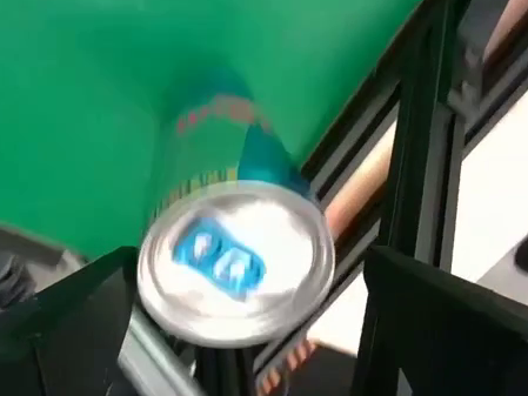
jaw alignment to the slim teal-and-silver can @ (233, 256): 0.3 in left, 0.2 in up
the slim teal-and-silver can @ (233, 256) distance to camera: 4.0 in
